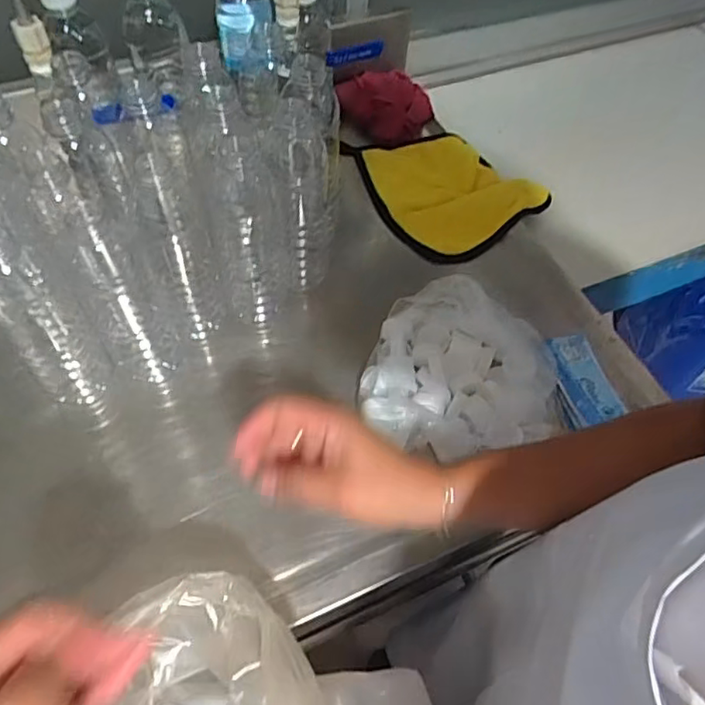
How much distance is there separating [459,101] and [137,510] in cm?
74.9

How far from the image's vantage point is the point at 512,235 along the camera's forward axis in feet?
2.41

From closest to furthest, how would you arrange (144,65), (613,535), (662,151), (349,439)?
(613,535) → (349,439) → (144,65) → (662,151)

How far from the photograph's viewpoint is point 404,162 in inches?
29.82

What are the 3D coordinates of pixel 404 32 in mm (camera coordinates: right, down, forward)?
(70, -430, 829)

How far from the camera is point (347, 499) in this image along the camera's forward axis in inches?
14.52

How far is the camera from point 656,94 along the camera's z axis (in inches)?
39.12

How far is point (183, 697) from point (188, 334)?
312 mm

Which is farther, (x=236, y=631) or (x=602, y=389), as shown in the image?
(x=602, y=389)

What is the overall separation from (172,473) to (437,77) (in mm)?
694

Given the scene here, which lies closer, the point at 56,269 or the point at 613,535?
the point at 613,535

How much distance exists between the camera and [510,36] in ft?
3.00

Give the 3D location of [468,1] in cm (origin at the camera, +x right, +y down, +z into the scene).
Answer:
(19.7, -59.7, 105.3)

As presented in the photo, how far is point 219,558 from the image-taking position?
19.68 inches

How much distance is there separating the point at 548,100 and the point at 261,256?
2.031 ft

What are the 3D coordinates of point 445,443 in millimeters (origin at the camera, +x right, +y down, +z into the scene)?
(79, 77, 526)

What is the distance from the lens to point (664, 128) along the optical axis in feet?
3.25

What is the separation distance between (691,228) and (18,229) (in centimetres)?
75.3

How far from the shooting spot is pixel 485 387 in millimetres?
570

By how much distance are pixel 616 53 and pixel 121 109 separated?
80.3 centimetres

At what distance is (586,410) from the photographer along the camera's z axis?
0.58 m

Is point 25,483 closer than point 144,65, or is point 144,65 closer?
point 25,483

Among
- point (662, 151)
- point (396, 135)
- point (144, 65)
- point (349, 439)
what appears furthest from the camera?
point (662, 151)
